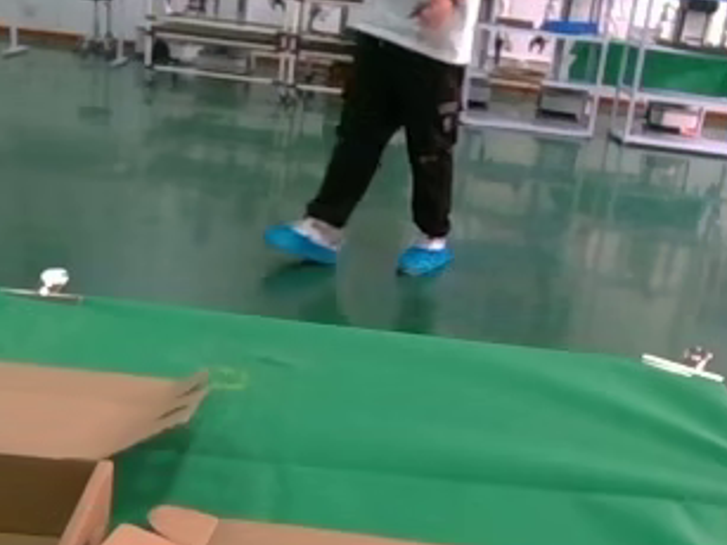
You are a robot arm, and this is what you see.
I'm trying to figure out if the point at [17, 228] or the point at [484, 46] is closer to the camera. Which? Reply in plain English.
The point at [17, 228].
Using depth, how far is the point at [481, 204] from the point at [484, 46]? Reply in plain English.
~210 centimeters
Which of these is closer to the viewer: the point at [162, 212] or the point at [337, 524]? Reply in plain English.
Closer: the point at [337, 524]
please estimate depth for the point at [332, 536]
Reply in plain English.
53 centimeters or so.
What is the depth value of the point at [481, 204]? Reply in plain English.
About 467 centimeters from the camera.
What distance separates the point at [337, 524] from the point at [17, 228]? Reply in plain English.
I'd say 320 centimeters.
